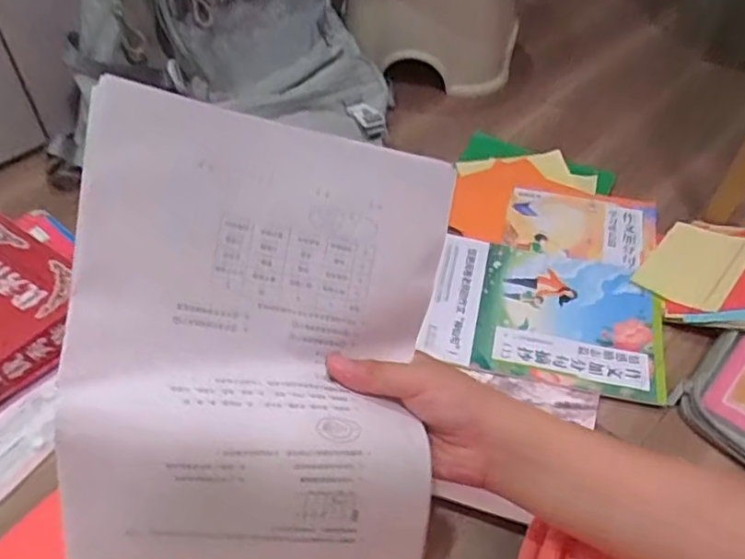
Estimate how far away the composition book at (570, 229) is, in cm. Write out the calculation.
Opposite edges: (507, 210), (655, 242)
Actual span ≈ 18.5 cm
Apparent span = √((655 − 507)² + (242 − 210)²) = 151 px
Focal length ≈ 640 px
Distance = focal length × actual span / apparent span = 640 × 18.5 / 151 = 78.4 cm
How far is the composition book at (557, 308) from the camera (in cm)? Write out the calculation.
Opposite edges: (432, 296), (663, 342)
Actual span ≈ 25.3 cm
Apparent span = √((663 − 432)² + (342 − 296)²) = 236 px
Distance = focal length × actual span / apparent span = 640 × 25.3 / 236 = 68.6 cm
